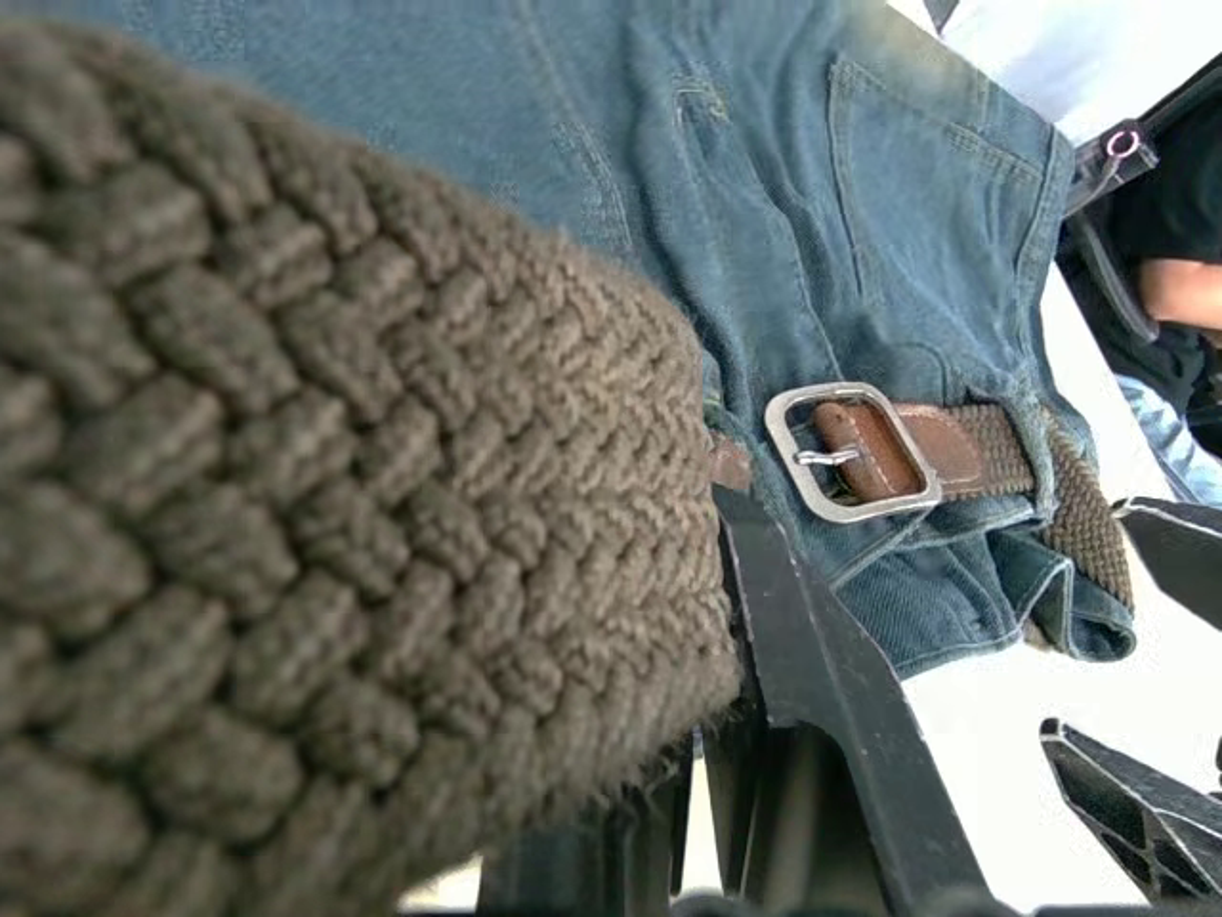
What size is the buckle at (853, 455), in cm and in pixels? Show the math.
Actual size ≈ 4.2 cm
Opposite edges: (818, 385), (883, 515)
Size in pixels = sqrt((883 - 818)^2 + (515 - 385)^2) = 145 px
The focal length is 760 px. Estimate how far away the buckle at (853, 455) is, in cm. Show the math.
Depth = focal length * actual size / size in pixels = 760 * 4.2 / 145 = 22.0 cm
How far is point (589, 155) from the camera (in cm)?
20.6
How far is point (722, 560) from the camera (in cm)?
7.1
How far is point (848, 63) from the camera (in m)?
0.360
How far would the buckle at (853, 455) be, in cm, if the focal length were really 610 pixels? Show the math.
Depth = focal length * actual size / size in pixels = 610 * 4.2 / 145 = 17.7 cm
